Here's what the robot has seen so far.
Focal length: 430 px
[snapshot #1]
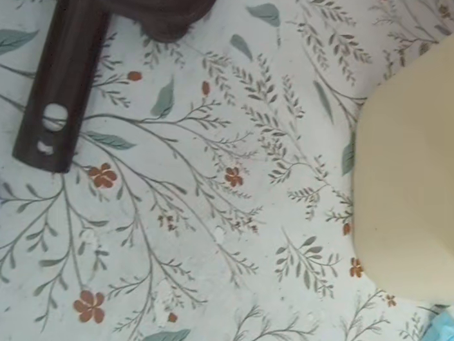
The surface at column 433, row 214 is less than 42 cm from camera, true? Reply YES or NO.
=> YES
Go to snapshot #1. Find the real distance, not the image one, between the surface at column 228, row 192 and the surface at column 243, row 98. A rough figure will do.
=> Around 7 cm, point to point.
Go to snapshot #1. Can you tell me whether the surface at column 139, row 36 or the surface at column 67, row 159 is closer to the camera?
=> The surface at column 67, row 159 is closest.
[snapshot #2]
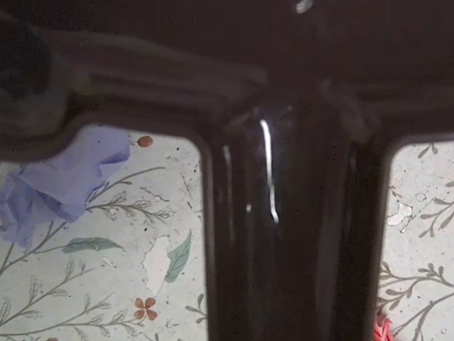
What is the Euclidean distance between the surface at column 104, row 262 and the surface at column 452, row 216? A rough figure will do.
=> Somewhere around 20 cm.
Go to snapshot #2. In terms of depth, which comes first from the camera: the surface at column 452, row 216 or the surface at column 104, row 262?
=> The closer one is the surface at column 452, row 216.
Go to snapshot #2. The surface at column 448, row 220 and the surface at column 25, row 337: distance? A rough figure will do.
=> Estimated: 26 cm.
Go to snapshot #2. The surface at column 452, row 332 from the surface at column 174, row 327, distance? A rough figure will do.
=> They're about 16 cm apart.
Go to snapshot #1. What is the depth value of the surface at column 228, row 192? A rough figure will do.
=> About 32 cm from the camera.
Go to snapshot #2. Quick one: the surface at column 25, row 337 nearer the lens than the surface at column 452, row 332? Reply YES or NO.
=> NO
